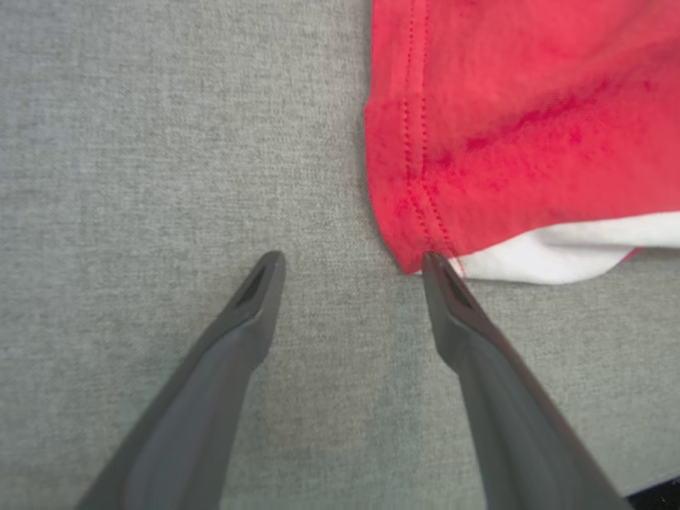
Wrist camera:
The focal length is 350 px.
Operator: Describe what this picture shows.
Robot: Two dark grey gripper fingers reach over a grey woven fabric surface toward the stitched corner of a red cloth with white fabric beneath it.
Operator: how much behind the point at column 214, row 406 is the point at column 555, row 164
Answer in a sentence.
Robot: Depth-wise, the point at column 555, row 164 exceeds the point at column 214, row 406 by 0.039 meters.
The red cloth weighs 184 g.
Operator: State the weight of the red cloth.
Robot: 184 g
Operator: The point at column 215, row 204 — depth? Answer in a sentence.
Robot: The distance between the lens and the point at column 215, row 204 is 0.094 meters.
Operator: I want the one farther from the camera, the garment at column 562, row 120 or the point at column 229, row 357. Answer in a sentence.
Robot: Between the garment at column 562, row 120 and the point at column 229, row 357, the one lying at greater depth is the garment at column 562, row 120.
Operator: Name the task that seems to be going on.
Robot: Probably picking up or folding cloth
